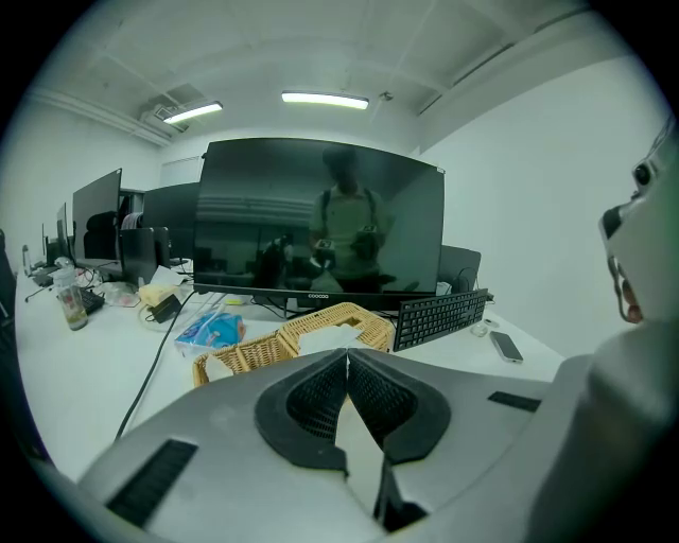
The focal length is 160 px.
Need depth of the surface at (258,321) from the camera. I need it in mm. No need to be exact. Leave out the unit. 411
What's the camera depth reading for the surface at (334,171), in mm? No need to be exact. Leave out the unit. 318
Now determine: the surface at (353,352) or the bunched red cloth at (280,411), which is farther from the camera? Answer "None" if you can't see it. None
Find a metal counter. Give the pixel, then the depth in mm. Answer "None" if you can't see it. None
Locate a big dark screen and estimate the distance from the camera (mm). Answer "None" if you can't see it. (318,222), 330 mm
